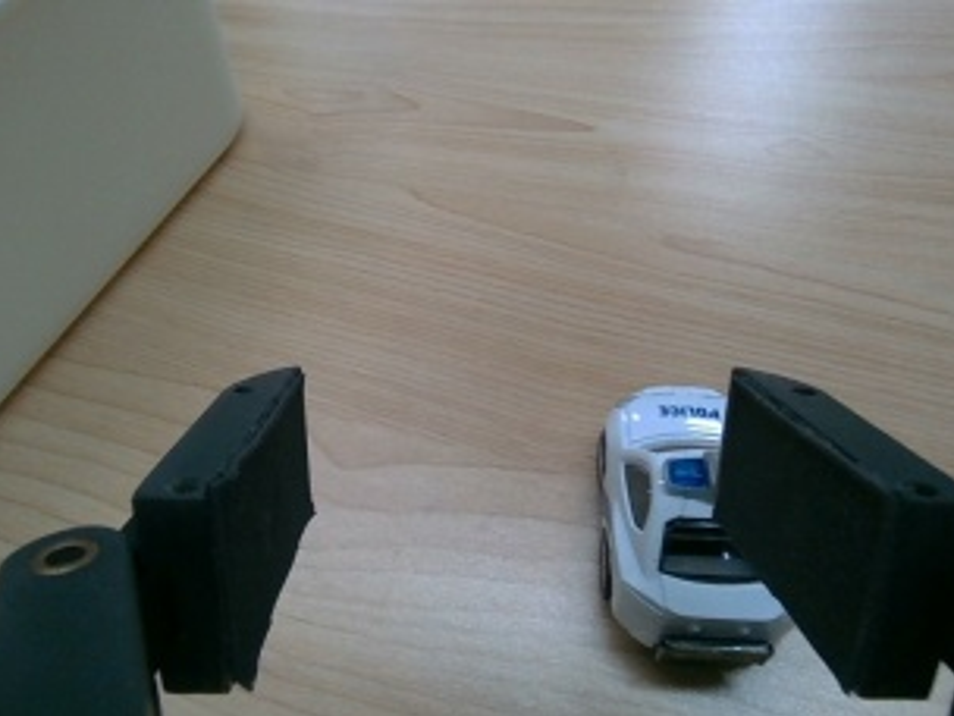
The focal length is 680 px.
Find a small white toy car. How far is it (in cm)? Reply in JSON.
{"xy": [698, 607], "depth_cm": 13.2}
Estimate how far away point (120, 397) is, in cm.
20.7
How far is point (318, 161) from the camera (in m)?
0.263
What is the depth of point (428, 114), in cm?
27.5
